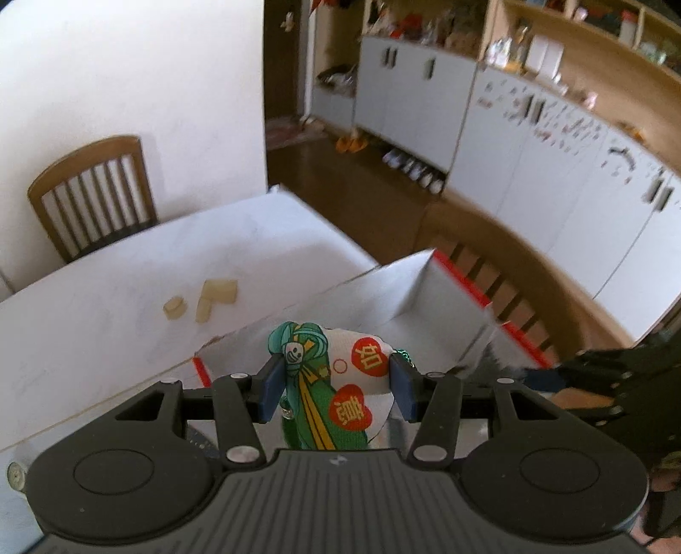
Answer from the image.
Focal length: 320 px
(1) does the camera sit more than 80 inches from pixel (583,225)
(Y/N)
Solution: N.
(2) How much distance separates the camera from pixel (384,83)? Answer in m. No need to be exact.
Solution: Around 2.00 meters.
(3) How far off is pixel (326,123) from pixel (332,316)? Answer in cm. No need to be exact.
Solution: Around 285 centimeters.
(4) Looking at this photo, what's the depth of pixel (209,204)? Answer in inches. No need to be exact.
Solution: Around 52 inches.
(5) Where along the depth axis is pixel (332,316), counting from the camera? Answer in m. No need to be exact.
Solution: Around 0.33 meters.
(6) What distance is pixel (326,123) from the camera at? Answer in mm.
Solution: Around 2736 millimeters.
